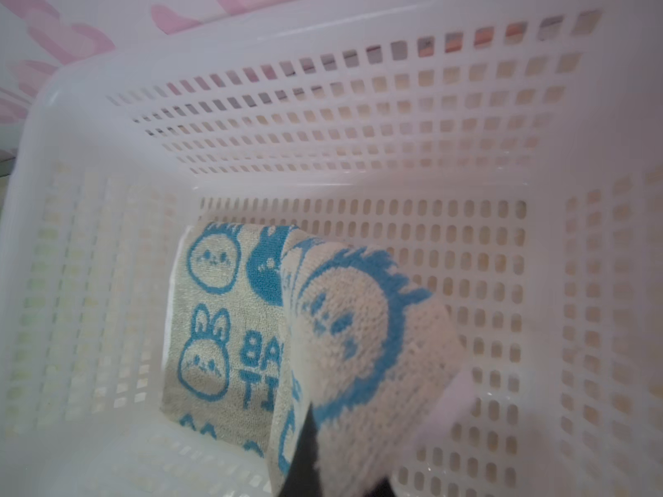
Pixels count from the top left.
Q1. Give the depth of the rabbit towel seen at [205, 344] relative to the camera. In inches, please. Roughly is fine. Answer in JSON.
A1. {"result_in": 8}

Q2. Estimate the distance between the camera and the white basket seen at [327, 108]. In inches, please. Roughly is fine. Answer in JSON.
A2. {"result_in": 6}

Q3. ok so the point at [25, 322] and the point at [654, 107], which one is further away from the camera in this shot
Answer in JSON.
A3. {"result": "point at [25, 322]"}

Q4. how far away is the point at [524, 321] from the camera in this shot
In inches, please. Roughly is fine. Answer in JSON.
A4. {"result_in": 6}

Q5. Give an estimate of the distance between the white basket seen at [327, 108] and the point at [342, 445]. In inches, please. Roughly is fine. Answer in JSON.
A5. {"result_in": 6}

